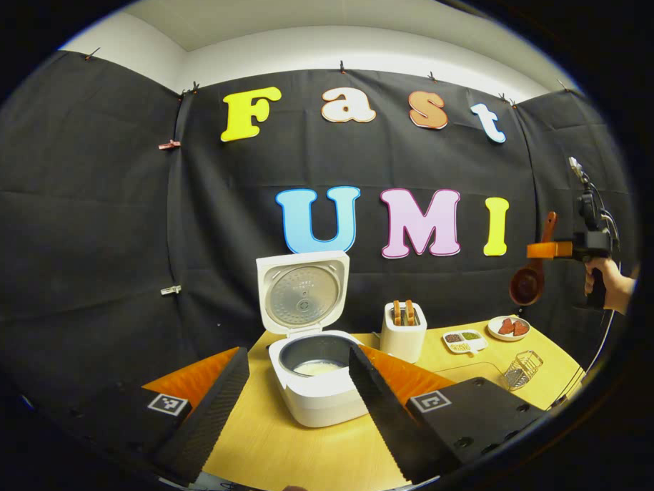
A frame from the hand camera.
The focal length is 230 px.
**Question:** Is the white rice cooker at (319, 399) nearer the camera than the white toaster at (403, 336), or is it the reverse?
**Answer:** The white rice cooker

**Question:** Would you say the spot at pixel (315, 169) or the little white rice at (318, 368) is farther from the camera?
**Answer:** The spot at pixel (315, 169)

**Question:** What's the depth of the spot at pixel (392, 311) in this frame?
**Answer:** 71.0 centimeters

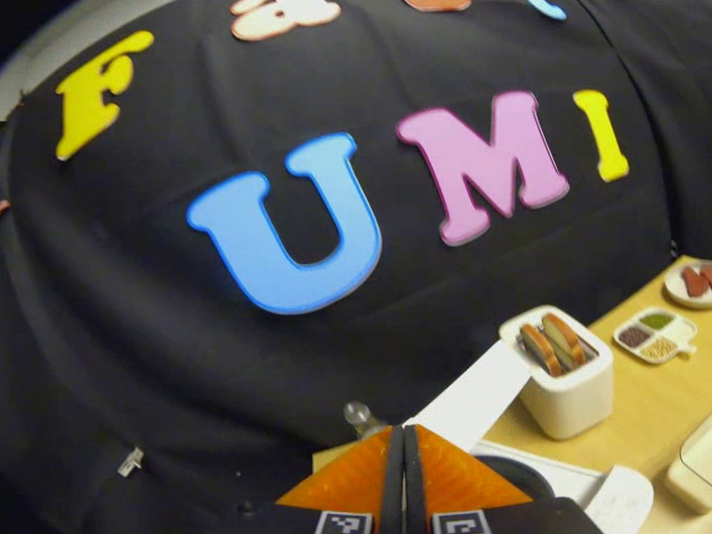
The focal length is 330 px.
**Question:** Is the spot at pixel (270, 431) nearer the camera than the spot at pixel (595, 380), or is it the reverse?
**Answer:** The spot at pixel (595, 380)

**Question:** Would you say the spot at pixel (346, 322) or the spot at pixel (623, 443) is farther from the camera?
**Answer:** The spot at pixel (346, 322)

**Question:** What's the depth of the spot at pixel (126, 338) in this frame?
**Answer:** 52.8 centimeters

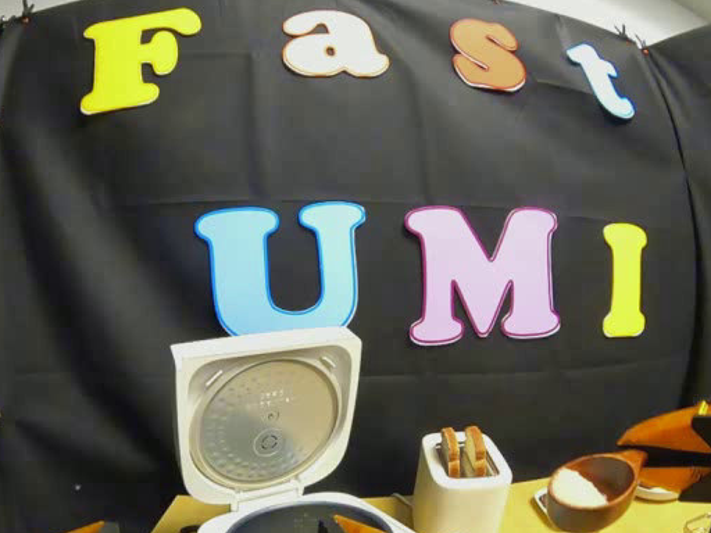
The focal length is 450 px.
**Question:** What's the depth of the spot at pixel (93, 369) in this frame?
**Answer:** 75.6 centimeters

